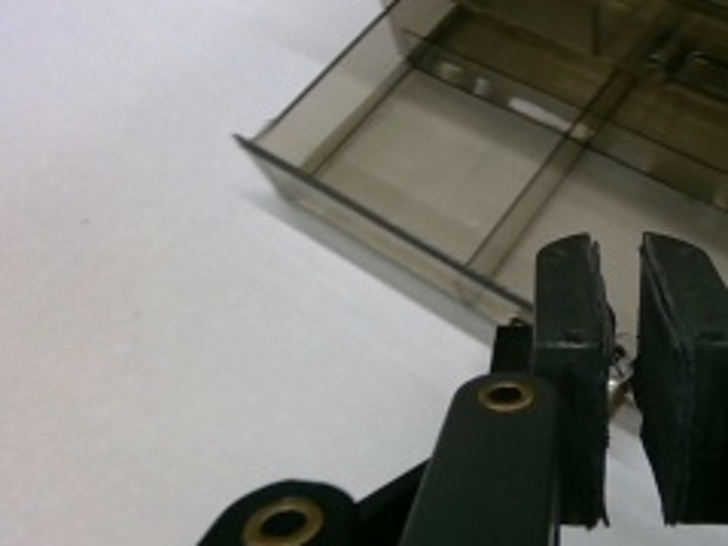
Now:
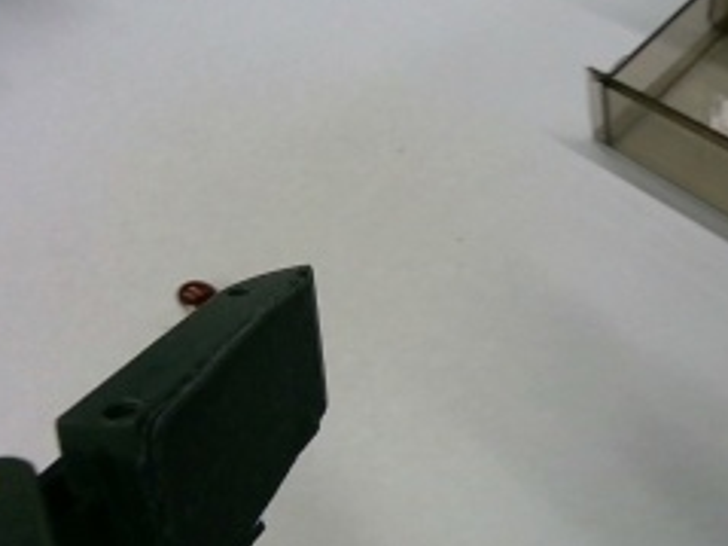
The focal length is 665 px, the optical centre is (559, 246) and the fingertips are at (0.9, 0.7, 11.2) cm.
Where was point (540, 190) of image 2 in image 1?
[221, 254]
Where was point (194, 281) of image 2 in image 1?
out of view
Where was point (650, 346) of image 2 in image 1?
[308, 406]
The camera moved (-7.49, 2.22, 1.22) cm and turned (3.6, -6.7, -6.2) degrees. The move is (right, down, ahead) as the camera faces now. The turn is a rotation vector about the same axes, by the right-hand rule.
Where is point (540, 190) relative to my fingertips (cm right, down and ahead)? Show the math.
Same point in image 1: (221, 254)
Lens distortion: small
With the camera's turn undone = (221, 254) rotated by (-3.6, 6.7, 6.2) degrees = (312, 264)
Parallax in x = 312 - 540 = -228 px
Pixels from centre = 312 - 559 = -247 px
Depth = (focal length * move right - pixels from centre * move ahead) / parallax = (665 * (-7.49) - (-247) * 1.22) / (-228) = (-4980.85 - (-301.34)) / (-228) = -4679.51 / (-228) = 20.5 cm
Right of the camera = (x - centre x) * depth / focal length = (540 - 559) * 20.5 / 665 = -0.6 cm
Down from the camera = (y - centre y) * depth / focal length = (190 - 246) * 20.5 / 665 = -1.7 cm
Offset = (right, down, depth) - fingertips = (-0.6, -1.7, 20.5) - (0.9, 0.7, 11.2) = (-1.5, -2.4, 9.3) cm
If I closed now, would that point be between the fingertips? no
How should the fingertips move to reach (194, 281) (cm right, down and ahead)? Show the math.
Same point in image 1: out of view, so can't triangulate
Depth by eye ≈ 18.4 cm
Right of the camera = (x - centre x) * depth / focal length = (194 - 559) * 18.4 / 665 = -10.1 cm
Down from the camera = (y - centre y) * depth / focal length = (281 - 246) * 18.4 / 665 = 1.0 cm
Offset = (right, down, depth) - fingertips = (-10.1, 1.0, 18.4) - (0.9, 0.7, 11.2) = (-11.0, 0.3, 7.2) cm
If I closed now, would that point be between the fingertips? no
